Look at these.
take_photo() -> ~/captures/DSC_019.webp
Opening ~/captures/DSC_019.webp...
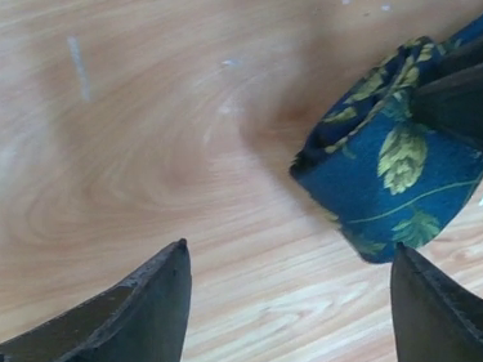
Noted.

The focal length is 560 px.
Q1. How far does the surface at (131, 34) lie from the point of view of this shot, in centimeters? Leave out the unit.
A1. 20.5

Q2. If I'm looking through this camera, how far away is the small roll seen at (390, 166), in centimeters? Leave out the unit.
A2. 19.1

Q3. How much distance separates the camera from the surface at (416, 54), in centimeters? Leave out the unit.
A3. 20.3

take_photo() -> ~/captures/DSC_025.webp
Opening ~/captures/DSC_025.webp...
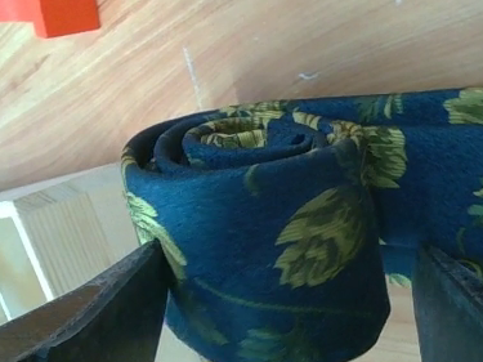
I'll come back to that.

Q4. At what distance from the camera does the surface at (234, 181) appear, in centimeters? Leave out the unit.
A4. 11.8

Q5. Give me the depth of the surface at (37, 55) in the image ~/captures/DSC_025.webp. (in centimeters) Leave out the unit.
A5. 29.6

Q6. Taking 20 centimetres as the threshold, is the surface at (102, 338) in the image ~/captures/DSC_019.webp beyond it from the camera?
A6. no

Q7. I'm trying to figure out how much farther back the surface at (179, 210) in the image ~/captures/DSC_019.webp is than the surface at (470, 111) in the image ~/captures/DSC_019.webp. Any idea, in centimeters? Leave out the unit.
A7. 5.6

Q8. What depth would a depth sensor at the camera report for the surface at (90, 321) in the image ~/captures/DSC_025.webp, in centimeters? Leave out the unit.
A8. 9.3

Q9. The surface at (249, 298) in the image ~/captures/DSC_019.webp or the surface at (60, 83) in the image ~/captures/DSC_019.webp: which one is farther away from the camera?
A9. surface at (249, 298) in the image ~/captures/DSC_019.webp

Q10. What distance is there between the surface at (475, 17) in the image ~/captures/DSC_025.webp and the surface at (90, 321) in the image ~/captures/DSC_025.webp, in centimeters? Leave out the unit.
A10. 10.2

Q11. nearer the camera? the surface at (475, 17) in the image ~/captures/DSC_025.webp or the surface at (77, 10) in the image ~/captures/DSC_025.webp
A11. surface at (475, 17) in the image ~/captures/DSC_025.webp

